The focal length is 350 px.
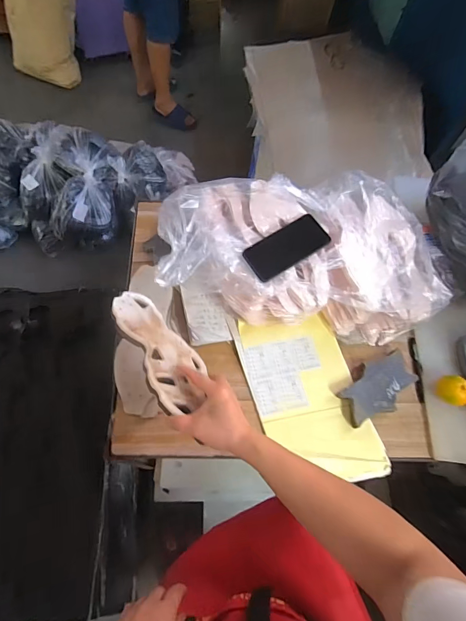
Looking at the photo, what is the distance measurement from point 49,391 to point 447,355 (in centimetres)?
99.4

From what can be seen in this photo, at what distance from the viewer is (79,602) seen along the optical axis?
32.02 inches

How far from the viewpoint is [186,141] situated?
6.568 feet

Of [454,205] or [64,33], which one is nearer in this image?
[454,205]

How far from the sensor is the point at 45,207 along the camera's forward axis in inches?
56.24

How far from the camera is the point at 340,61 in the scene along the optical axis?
148.4 centimetres

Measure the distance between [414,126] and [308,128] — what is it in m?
0.38

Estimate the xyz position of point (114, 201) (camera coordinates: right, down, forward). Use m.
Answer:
(-0.521, -0.470, 1.487)

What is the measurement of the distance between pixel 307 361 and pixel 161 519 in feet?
2.62

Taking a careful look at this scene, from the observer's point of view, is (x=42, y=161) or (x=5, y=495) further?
(x=42, y=161)

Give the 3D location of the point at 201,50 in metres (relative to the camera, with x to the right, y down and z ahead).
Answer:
(-0.205, -1.560, 2.118)

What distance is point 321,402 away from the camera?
69.5 cm

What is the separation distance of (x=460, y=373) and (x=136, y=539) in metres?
0.90

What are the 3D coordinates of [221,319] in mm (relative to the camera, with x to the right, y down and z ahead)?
(-29, 19, 738)

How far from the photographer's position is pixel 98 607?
826 millimetres

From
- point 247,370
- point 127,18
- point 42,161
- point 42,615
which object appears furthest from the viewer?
point 127,18

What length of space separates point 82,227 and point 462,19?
158.5cm

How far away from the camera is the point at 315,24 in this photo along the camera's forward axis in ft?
7.19

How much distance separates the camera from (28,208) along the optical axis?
142.3cm

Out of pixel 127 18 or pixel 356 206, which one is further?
pixel 127 18

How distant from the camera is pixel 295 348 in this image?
0.73 meters

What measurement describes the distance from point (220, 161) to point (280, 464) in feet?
4.95

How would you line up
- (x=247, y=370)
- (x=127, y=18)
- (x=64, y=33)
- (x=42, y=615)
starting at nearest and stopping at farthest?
1. (x=247, y=370)
2. (x=42, y=615)
3. (x=127, y=18)
4. (x=64, y=33)
